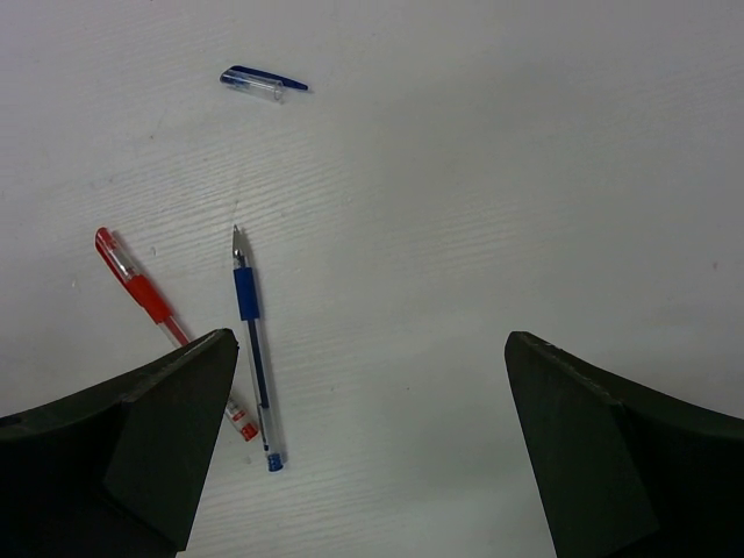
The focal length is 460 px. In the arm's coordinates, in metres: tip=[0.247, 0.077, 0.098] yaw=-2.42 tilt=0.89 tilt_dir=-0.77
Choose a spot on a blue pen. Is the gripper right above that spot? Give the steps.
Blue pen: pixel (250, 337)
Going straight down, the gripper lands at: (389, 321)
Offset right in the picture ≈ -0.077 m
Offset up in the picture ≈ -0.009 m
Picture right, in the arm's axes = (cos(yaw), sin(yaw)) = (cos(-2.42), sin(-2.42)) = (-0.751, -0.661)
Picture up, in the arm's axes = (-sin(yaw), cos(yaw)) = (0.661, -0.751)
Move = offset right × picture right + offset up × picture up = -0.077 × (-0.751, -0.661) + (-0.009) × (0.661, -0.751) = (0.052, 0.058) m
Target = tip + move = (0.247, 0.077) + (0.052, 0.058) = (0.299, 0.135) m
Length of the move = √(0.052² + 0.058²) = 0.078 m
Lined up (within 0.02 m)? 0.078 ≥ 0.02, so no
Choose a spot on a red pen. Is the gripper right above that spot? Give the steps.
Red pen: pixel (151, 300)
Going straight down, the gripper lands at: (389, 321)
Offset right in the picture ≈ -0.134 m
Offset up in the picture ≈ 0.011 m
Picture right, in the arm's axes = (cos(yaw), sin(yaw)) = (cos(-2.42), sin(-2.42)) = (-0.751, -0.661)
Picture up, in the arm's axes = (-sin(yaw), cos(yaw)) = (0.661, -0.751)
Move = offset right × picture right + offset up × picture up = -0.134 × (-0.751, -0.661) + 0.011 × (0.661, -0.751) = (0.108, 0.080) m
Target = tip + move = (0.247, 0.077) + (0.108, 0.080) = (0.355, 0.157) m
Length of the move = √(0.108² + 0.080²) = 0.134 m
Lined up (within 0.02 m)? 0.134 ≥ 0.02, so no
